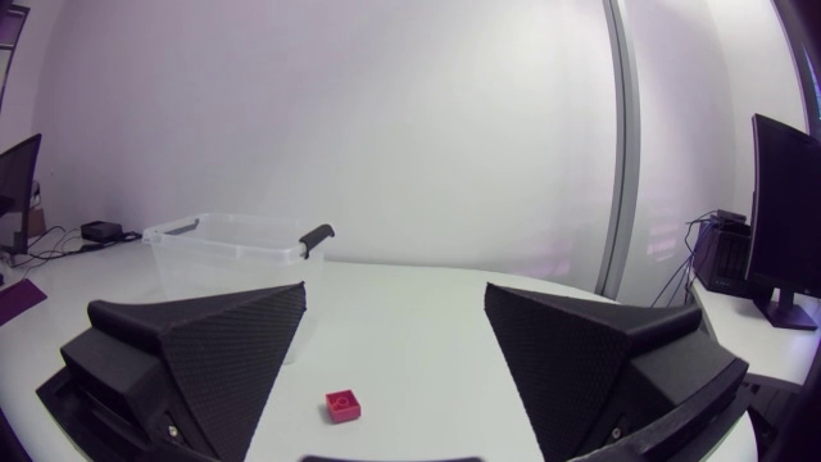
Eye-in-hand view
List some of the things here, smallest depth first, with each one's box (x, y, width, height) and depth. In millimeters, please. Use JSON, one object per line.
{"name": "small red box", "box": [326, 390, 34, 34], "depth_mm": 268}
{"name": "clear plastic bin", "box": [142, 213, 192, 150], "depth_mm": 297}

